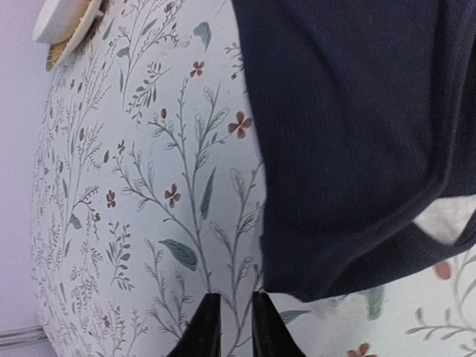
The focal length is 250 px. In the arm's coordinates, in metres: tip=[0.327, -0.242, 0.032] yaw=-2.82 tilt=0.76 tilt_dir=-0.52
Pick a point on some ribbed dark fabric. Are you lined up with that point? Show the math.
Ribbed dark fabric: at (358, 85)
Where the gripper would land if lowered straight down: (266, 284)
Error right in the image ≈ 0.048 m
Error up in the image ≈ 0.089 m
Image right, in the arm's axes = (cos(yaw), sin(yaw)) = (cos(-2.82), sin(-2.82)) = (-0.949, -0.316)
Image up, in the arm's axes = (-sin(yaw), cos(yaw)) = (0.316, -0.949)
Move = error right * image right + error up * image up = 0.048 * (-0.949, -0.316) + 0.089 * (0.316, -0.949) = (-0.017, -0.100) m
New position = tip + move = (0.327, -0.242) + (-0.017, -0.100) = (0.310, -0.342) m
Distance to move = sqrt((-0.017)^2 + (-0.100)^2) = 0.101 m
Lined up (within 0.02 m)? 0.101 >= 0.02, so no
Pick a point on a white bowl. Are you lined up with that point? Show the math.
White bowl: at (58, 20)
Where the gripper would land if lowered straight down: (266, 284)
Error right in the image ≈ -0.254 m
Error up in the image ≈ 0.265 m
Image right, in the arm's axes = (cos(yaw), sin(yaw)) = (cos(-2.82), sin(-2.82)) = (-0.949, -0.316)
Image up, in the arm's axes = (-sin(yaw), cos(yaw)) = (0.316, -0.949)
Move = error right * image right + error up * image up = -0.254 * (-0.949, -0.316) + 0.265 * (0.316, -0.949) = (0.325, -0.171) m
New position = tip + move = (0.327, -0.242) + (0.325, -0.171) = (0.652, -0.413) m
Distance to move = sqrt(0.325^2 + (-0.171)^2) = 0.367 m
Lined up (within 0.02 m)? 0.367 >= 0.02, so no
